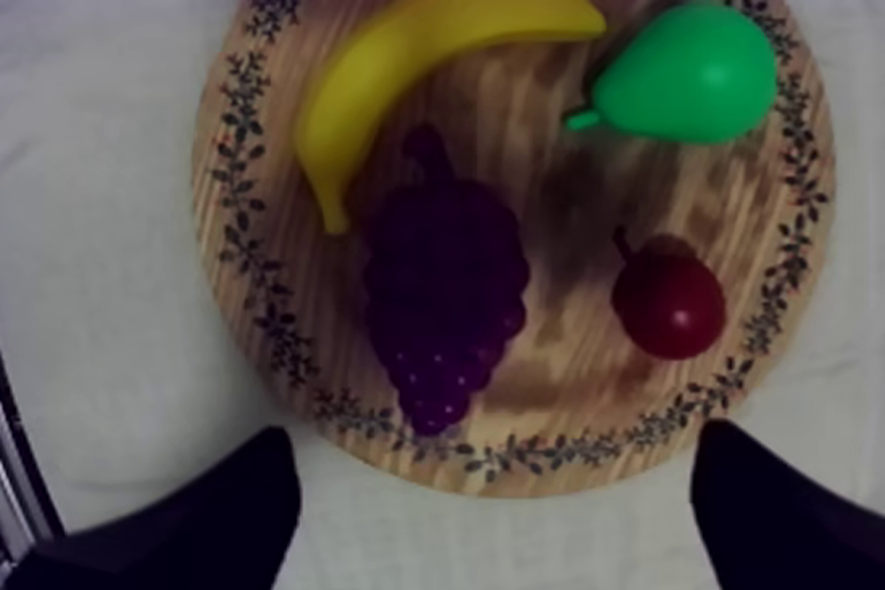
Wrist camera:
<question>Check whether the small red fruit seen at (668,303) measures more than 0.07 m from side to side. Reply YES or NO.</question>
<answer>NO</answer>
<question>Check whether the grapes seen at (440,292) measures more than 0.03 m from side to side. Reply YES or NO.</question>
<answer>YES</answer>
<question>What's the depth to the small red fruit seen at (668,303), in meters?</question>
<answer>about 0.256 m</answer>
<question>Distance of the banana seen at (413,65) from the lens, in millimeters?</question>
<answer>about 223 mm</answer>
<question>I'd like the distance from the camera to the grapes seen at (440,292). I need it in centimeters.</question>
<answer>about 23.1 cm</answer>
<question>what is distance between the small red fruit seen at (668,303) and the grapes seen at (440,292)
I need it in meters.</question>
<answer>about 0.094 m</answer>
